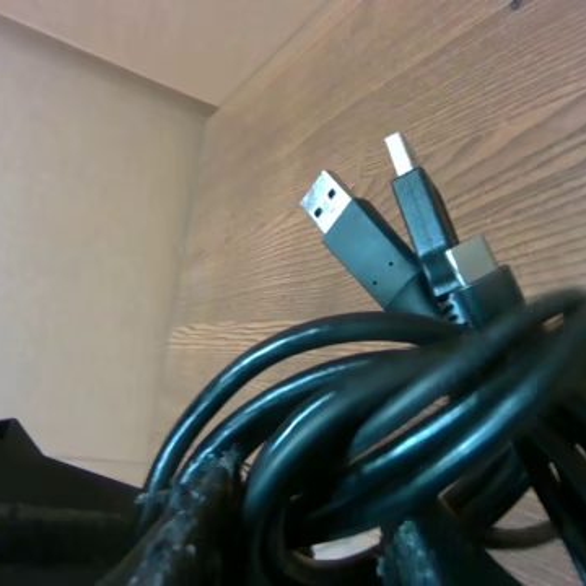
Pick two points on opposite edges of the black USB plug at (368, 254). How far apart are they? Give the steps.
True span ≈ 1.3 cm
Opposite edges: (350, 271), (395, 231)
Apparent span = √((395 − 350)² + (271 − 231)²) = 60 px
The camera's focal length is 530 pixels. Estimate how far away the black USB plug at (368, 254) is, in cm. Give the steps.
Distance from the camera = focal length × true span / apparent span = 530 × 1.3 / 60 = 11.5 cm
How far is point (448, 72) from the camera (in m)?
0.403
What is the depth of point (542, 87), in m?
0.324
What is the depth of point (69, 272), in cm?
83.3
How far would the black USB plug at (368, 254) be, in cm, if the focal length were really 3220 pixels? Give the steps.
Distance from the camera = focal length × true span / apparent span = 3220 × 1.3 / 60 = 69.8 cm
